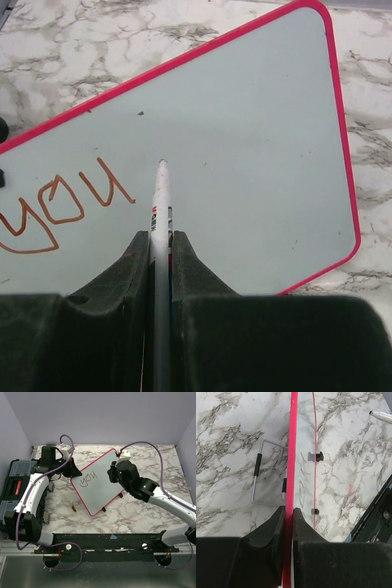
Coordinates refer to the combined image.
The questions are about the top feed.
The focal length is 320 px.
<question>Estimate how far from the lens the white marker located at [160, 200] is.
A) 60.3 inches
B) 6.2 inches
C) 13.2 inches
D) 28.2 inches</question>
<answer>B)</answer>
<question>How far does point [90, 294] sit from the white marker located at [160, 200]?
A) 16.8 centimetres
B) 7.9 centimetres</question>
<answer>B)</answer>
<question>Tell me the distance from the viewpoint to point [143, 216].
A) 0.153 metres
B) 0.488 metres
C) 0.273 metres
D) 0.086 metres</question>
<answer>C)</answer>
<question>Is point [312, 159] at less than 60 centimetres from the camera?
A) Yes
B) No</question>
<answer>A)</answer>
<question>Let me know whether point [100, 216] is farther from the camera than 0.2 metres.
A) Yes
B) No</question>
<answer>A)</answer>
